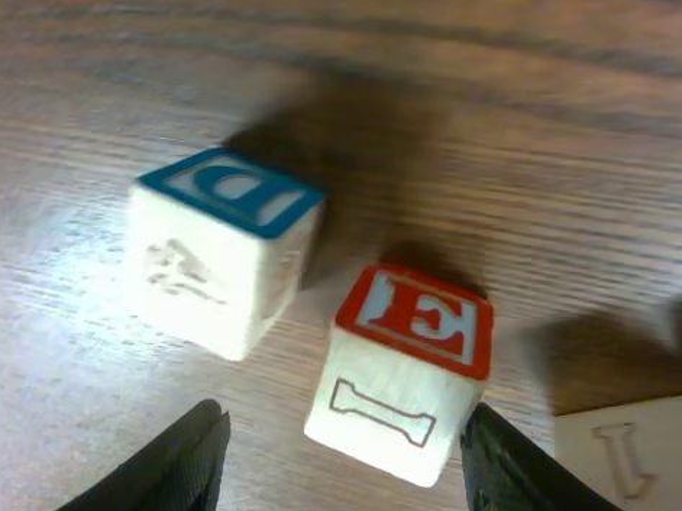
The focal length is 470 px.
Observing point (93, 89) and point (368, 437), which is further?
point (93, 89)

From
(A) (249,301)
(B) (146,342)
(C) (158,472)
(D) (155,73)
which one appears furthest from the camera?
(B) (146,342)

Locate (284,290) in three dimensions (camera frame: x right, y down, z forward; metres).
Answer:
(-0.013, 0.008, 0.105)

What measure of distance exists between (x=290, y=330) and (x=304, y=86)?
6.4cm

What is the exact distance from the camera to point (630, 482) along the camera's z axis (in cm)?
8.9

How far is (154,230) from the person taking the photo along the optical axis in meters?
0.09

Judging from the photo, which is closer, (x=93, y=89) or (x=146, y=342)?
(x=93, y=89)

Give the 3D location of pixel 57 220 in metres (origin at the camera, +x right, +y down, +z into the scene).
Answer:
(-0.085, -0.010, 0.139)

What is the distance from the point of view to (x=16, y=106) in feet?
0.41

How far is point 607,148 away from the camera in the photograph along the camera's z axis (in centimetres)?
8.8

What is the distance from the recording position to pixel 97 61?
113 mm

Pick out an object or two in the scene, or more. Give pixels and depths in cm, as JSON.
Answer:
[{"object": "blue-topped block", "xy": [223, 248], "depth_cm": 8.6}]

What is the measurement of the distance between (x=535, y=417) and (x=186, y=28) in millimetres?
124

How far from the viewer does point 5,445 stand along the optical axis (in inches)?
8.05

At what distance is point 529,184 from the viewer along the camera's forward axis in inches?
3.73

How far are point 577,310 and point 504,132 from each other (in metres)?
0.04

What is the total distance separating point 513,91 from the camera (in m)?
0.09

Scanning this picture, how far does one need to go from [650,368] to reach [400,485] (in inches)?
3.05
